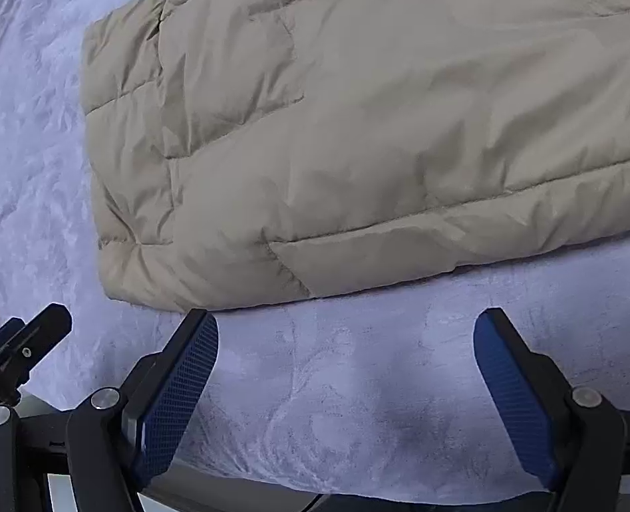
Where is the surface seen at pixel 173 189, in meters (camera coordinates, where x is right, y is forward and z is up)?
(-0.092, 0.250, 0.041)

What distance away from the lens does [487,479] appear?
176 mm

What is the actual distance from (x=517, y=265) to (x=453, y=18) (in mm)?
118

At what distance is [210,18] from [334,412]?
0.237m

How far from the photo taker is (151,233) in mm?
268

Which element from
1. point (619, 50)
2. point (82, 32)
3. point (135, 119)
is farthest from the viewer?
point (82, 32)

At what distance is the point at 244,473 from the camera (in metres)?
0.255

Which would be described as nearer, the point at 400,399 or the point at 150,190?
the point at 400,399

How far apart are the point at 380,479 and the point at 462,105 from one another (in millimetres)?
196

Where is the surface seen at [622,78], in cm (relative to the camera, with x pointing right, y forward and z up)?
(11.7, 11.1, 6.4)

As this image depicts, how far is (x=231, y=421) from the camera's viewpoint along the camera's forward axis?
255 mm

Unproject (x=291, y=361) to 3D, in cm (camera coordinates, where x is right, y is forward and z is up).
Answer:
(-1.4, 23.5, -6.2)

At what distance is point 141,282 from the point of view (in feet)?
0.908

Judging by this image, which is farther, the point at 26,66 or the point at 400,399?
the point at 26,66

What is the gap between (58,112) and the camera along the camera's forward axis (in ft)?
1.435

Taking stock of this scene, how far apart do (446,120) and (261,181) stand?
0.093m

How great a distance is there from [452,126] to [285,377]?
6.59 inches

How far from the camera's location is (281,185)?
0.189 m

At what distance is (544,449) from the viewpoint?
0.220 feet

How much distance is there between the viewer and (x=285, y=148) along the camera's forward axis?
0.188 metres

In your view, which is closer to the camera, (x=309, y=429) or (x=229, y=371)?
(x=309, y=429)

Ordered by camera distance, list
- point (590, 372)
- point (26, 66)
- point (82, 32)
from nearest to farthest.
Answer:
point (590, 372), point (82, 32), point (26, 66)

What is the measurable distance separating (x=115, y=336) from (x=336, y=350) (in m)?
0.233
